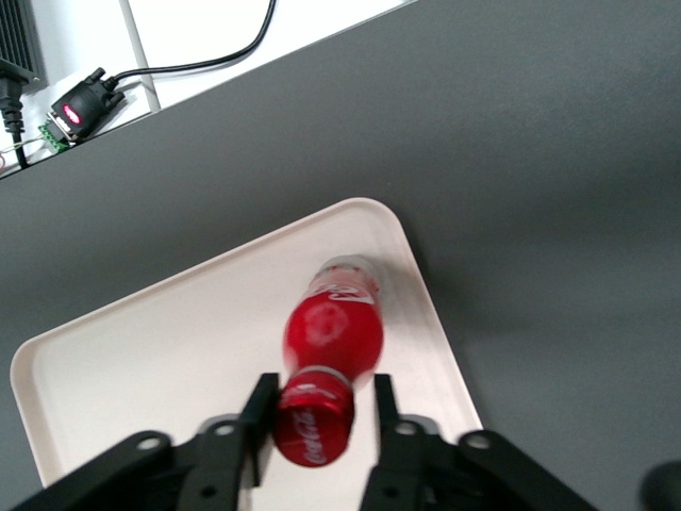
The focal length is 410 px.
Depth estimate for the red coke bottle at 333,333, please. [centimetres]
17.8
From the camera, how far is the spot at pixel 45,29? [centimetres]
38.1
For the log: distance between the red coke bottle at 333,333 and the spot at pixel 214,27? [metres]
0.309
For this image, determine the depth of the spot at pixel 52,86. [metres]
0.377
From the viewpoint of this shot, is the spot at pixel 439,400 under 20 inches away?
yep
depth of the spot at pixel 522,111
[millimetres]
294
